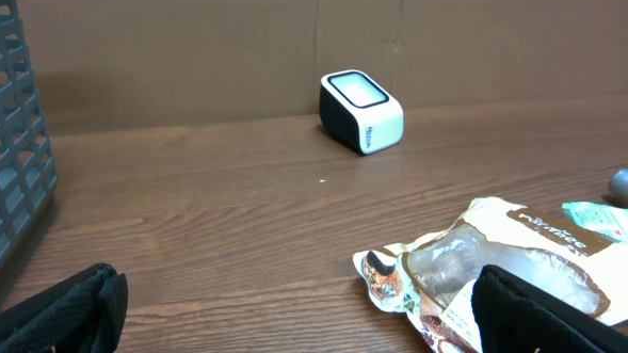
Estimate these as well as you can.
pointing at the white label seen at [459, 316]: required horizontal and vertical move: 12.0 centimeters to the right; 13.1 centimeters down
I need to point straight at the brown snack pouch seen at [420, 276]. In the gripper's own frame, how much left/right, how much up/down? 10.6 centimeters to the right; 13.0 centimeters down
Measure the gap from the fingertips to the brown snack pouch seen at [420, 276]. Approximately 21.6 centimeters
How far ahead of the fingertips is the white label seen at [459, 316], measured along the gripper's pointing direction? Approximately 9.9 centimeters
